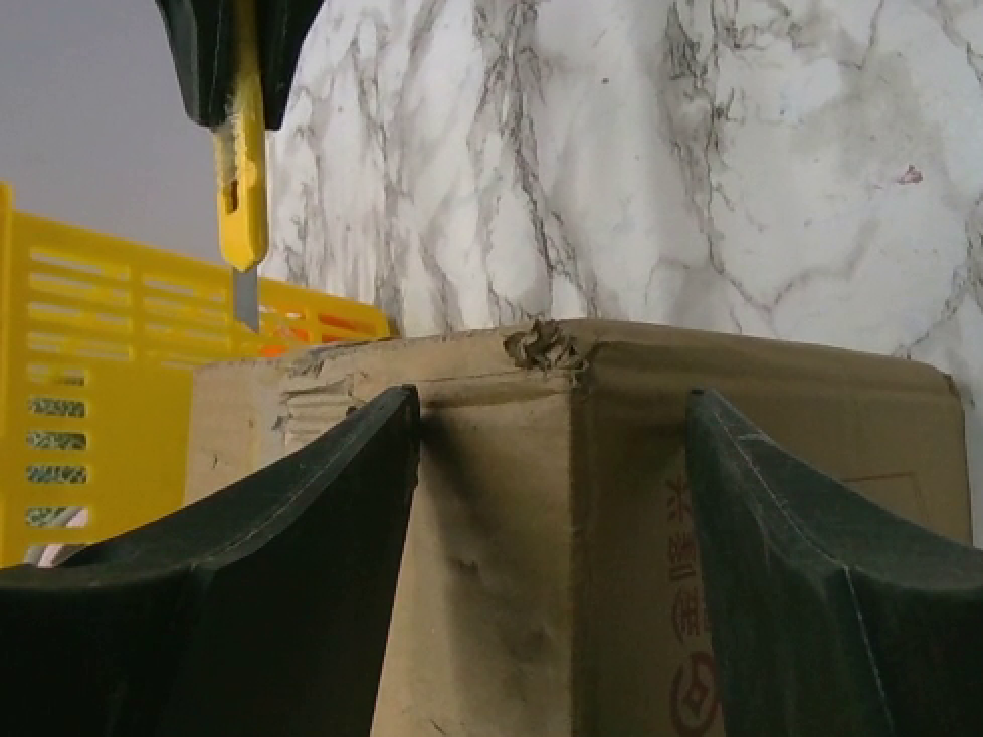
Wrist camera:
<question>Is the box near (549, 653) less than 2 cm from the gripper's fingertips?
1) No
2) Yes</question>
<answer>1</answer>
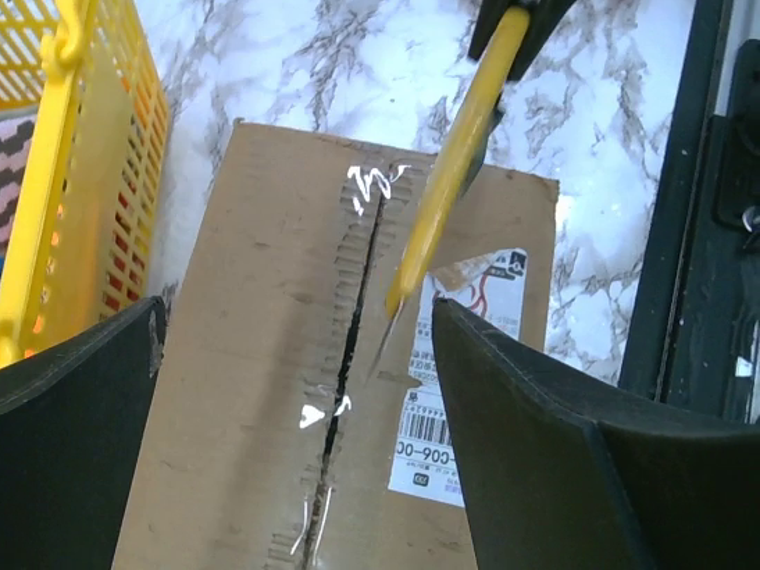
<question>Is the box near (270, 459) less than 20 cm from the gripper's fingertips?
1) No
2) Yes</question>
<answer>2</answer>
